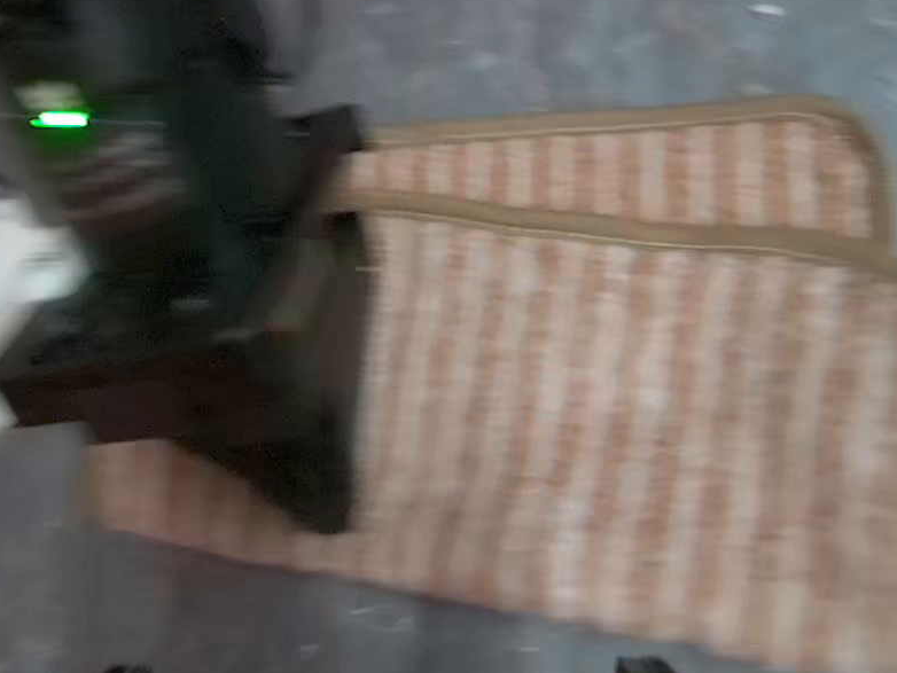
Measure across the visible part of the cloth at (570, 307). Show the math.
Physical size ≈ 13.9 cm
Edges: (509, 611), (610, 111)
Size in the image = √((610 - 509)² + (611 - 111)²) = 510 px
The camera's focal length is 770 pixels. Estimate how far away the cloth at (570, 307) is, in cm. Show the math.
Distance = focal length · physical size / size in the image = 770 · 13.9 / 510 = 21.0 cm
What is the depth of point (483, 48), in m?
0.25
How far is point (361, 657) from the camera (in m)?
0.23
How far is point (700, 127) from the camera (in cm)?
22.4
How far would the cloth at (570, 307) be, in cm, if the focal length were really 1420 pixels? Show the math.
Distance = focal length · physical size / size in the image = 1420 · 13.9 / 510 = 38.7 cm
